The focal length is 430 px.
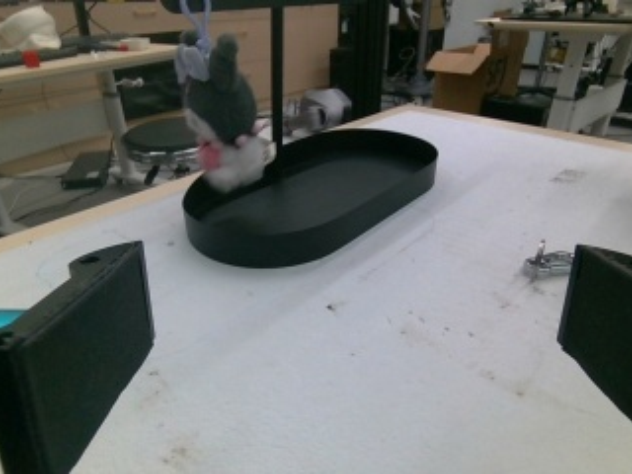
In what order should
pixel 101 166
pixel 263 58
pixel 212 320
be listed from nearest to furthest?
pixel 212 320, pixel 101 166, pixel 263 58

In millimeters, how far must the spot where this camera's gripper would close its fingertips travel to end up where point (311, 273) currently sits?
206

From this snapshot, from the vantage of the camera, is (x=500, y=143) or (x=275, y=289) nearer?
(x=275, y=289)

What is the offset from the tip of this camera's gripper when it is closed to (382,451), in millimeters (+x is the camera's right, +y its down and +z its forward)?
(22, 91, 82)

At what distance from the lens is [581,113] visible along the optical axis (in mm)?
1997

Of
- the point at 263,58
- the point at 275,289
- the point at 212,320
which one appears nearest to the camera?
the point at 212,320

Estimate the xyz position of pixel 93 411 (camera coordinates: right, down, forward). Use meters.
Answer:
(-0.034, 0.027, 0.066)

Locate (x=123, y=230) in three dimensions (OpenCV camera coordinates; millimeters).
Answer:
(-171, -6, 378)

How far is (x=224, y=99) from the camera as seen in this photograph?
13.20 inches

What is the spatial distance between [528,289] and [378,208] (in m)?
0.135

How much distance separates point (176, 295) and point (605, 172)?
1.579ft

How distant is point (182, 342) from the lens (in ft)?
0.843

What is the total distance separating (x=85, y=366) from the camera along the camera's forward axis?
6.4cm

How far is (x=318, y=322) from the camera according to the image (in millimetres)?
271

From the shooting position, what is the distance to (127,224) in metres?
0.387

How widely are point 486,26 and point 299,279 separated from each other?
6.607 feet

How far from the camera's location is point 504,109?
7.032 feet

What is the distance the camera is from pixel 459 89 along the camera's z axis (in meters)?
2.215

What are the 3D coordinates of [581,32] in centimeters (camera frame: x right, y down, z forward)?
(103.0, -79.3, 165.7)

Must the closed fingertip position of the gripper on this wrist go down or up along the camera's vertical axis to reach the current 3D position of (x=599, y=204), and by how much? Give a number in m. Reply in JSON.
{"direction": "up", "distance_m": 0.039}

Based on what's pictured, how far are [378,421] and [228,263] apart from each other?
0.169 meters

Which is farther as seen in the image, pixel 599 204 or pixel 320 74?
pixel 320 74

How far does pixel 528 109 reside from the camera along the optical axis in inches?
81.43

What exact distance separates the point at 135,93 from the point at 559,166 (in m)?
2.316

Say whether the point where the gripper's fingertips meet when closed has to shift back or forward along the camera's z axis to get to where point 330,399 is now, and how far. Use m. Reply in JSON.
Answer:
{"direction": "forward", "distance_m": 0.107}

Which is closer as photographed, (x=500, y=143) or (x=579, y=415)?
(x=579, y=415)

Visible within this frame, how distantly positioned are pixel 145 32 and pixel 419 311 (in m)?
2.407
